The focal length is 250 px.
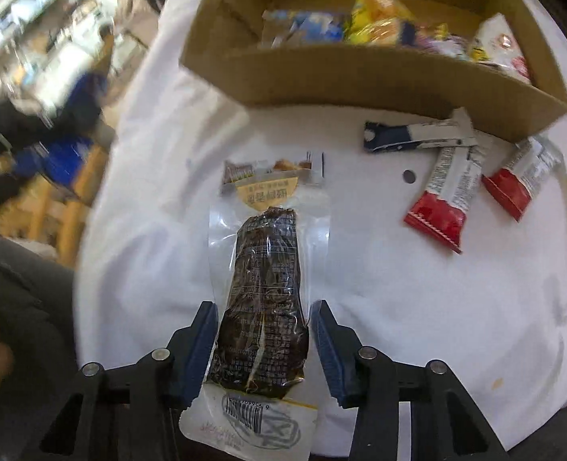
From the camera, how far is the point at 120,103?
4.890 ft

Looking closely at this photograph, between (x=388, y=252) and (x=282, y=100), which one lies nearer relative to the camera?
(x=388, y=252)

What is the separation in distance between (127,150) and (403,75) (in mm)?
372

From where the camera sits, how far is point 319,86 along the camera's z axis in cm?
15.6

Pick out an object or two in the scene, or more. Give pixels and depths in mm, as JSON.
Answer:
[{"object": "dark blue pack", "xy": [394, 136], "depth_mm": 163}, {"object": "dark brown snack", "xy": [266, 290], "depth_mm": 117}, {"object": "box", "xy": [354, 82], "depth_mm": 138}]

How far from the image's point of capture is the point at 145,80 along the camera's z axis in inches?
12.16

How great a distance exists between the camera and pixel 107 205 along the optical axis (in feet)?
0.861

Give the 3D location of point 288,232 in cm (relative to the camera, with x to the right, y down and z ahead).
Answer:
(0.3, 0.1, 13.2)

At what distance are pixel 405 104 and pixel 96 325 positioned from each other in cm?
34.0

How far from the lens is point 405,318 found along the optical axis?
14.3 cm

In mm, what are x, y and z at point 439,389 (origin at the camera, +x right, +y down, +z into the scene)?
(50, 48, 53)

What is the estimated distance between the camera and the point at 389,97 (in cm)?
14.4

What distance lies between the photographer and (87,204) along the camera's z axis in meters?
1.109

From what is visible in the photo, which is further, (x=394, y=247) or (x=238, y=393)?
(x=394, y=247)

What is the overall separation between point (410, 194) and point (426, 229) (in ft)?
0.101

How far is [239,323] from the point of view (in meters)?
0.112

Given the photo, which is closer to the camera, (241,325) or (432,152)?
(241,325)

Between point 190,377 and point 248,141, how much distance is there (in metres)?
0.206
